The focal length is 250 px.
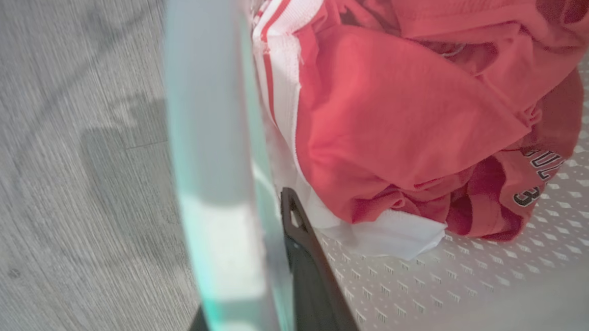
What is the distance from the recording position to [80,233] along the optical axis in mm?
191

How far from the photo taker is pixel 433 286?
154 mm

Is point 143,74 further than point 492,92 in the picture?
Yes

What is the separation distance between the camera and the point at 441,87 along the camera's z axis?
0.140 metres

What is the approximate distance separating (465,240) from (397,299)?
0.074 meters

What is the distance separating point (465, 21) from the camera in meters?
0.131

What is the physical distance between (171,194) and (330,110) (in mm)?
149

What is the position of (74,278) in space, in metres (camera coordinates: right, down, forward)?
(-0.191, 0.099, 0.201)

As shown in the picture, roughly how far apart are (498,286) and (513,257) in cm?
2.8

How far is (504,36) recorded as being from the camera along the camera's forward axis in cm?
13.7

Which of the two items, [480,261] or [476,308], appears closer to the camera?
[476,308]

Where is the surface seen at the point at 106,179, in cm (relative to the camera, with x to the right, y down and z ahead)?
(-14.6, 1.1, 18.4)

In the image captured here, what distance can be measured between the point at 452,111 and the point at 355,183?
6.6 centimetres

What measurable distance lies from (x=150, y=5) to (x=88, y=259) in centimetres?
20.8

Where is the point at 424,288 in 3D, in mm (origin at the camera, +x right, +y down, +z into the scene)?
(79, 75, 154)

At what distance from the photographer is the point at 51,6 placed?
0.146 m

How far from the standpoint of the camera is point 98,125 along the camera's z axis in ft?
0.565

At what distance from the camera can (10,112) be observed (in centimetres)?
15.6

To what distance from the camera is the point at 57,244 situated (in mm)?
189

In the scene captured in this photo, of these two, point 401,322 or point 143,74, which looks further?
point 143,74

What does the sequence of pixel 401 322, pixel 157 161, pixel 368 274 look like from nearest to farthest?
pixel 401 322 < pixel 368 274 < pixel 157 161

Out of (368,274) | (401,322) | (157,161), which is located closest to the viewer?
(401,322)

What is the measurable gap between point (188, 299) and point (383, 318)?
0.600 ft
